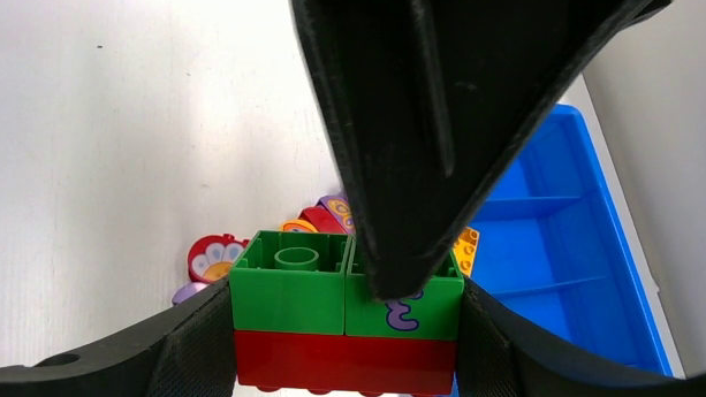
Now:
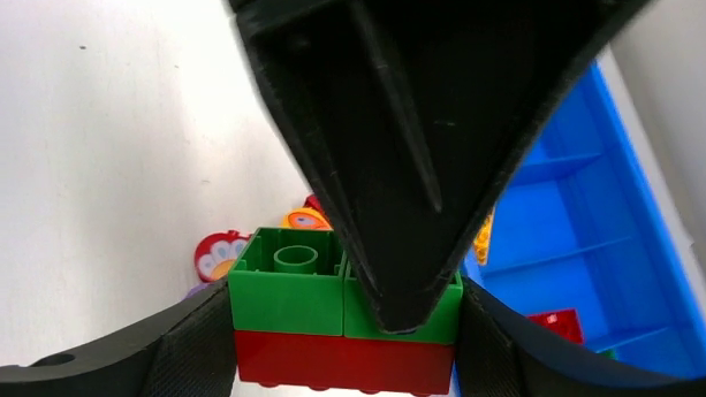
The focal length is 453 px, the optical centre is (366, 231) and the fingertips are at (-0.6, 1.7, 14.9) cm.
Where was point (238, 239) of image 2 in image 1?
[234, 243]
